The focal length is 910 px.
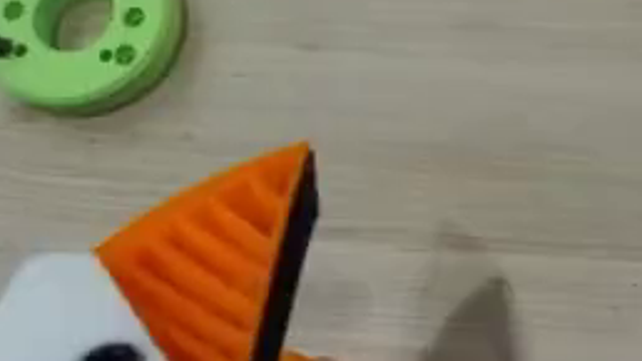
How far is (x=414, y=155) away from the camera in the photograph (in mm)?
418

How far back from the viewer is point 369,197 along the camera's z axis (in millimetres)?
417

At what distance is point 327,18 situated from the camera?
44.5cm

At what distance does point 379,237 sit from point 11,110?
0.187 metres

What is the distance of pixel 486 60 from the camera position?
1.388 feet

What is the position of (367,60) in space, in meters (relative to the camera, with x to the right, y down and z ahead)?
(0.022, -0.057, 0.435)

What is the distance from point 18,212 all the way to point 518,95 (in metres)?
0.234

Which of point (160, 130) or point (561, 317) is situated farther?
point (160, 130)

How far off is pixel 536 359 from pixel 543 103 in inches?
4.57

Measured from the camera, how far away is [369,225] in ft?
1.357

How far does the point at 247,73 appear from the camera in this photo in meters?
0.446

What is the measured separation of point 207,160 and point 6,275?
9.9 cm

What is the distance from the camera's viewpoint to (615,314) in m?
0.381

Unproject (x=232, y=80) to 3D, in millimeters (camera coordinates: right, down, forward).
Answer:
(-41, -48, 446)

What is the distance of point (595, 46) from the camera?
16.28 inches

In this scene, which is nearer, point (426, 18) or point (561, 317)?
point (561, 317)

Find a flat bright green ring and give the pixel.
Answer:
(80, 26)
